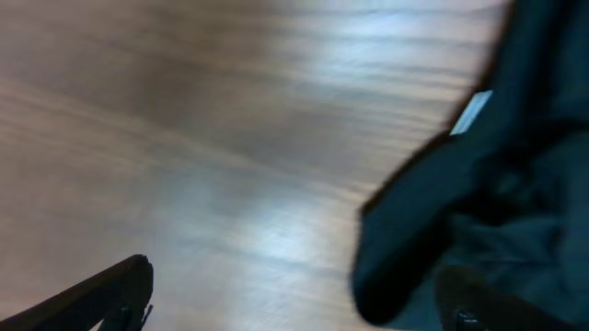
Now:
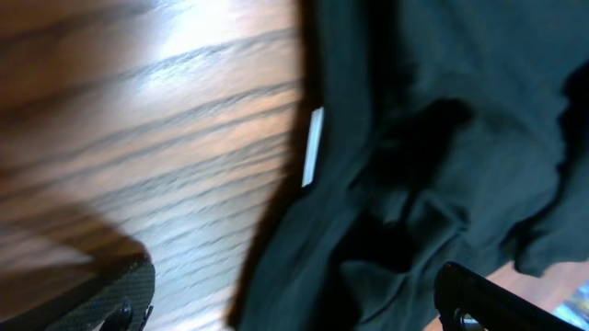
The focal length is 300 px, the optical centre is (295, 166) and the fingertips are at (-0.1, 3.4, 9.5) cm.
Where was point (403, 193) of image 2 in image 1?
[519, 176]
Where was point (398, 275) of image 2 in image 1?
[492, 228]
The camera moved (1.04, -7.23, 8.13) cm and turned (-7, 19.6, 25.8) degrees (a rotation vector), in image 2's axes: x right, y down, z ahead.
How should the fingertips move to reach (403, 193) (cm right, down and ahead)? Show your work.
In image 1: (519, 176)
Lens distortion: small
Corrected for the turn = (519, 176) rotated by (7, -19.6, -25.8) degrees = (371, 77)
Shift in y = 77 - 193 = -116 px
Pixels from centre = 77 - 166 = -89 px
Depth = (focal length * move down - pixels from centre * move ahead) / shift = (300 * (-7.23) - (-89) * 8.13) / (-116) = (-2169 - (-723.57)) / (-116) = -1445.43 / (-116) = 12.5 cm
Right of the camera = (x - centre x) * depth / focal length = (403 - 295) * 12.5 / 300 = 4.5 cm
Down from the camera = (y - centre y) * depth / focal length = (193 - 166) * 12.5 / 300 = 1.1 cm
Offset = (right, down, depth) - fingertips = (4.5, 1.1, 12.5) - (-0.1, 3.4, 9.5) = (4.6, -2.3, 3.0) cm
Between the fingers? no
